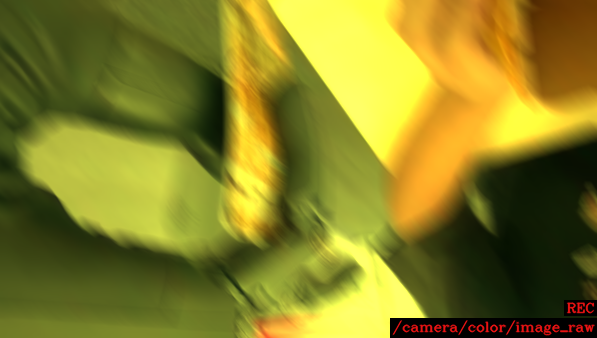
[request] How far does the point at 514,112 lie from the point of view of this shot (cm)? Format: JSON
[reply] {"answer_cm": 45.9}
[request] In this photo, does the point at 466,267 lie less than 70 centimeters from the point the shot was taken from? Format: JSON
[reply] {"answer": true}
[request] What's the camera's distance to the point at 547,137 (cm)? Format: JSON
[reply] {"answer_cm": 52.3}
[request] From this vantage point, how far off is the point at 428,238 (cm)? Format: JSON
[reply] {"answer_cm": 49.8}
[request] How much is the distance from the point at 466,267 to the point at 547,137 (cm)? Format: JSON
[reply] {"answer_cm": 21.0}
